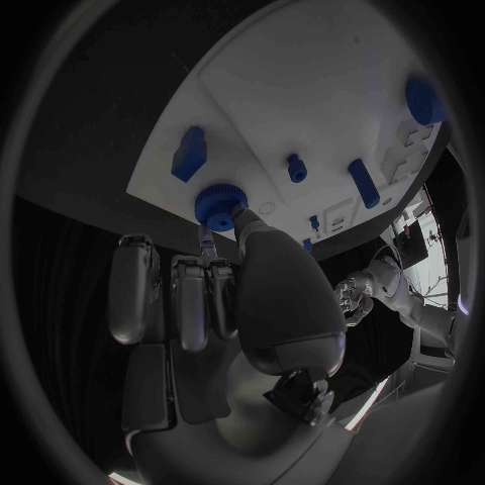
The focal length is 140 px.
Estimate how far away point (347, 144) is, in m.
0.083
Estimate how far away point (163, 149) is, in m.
0.083
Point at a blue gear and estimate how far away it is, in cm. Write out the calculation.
Position in the image: (218, 205)
Edge pixels: (206, 224), (233, 185)
Span in pixels = sqrt((233 - 206)**2 + (224 - 185)**2) = 47 px
Actual span ~ 4.4 cm
Distance = focal length * actual span / span in pixels = 140 * 4.4 / 47 = 13.1 cm
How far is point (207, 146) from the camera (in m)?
0.090
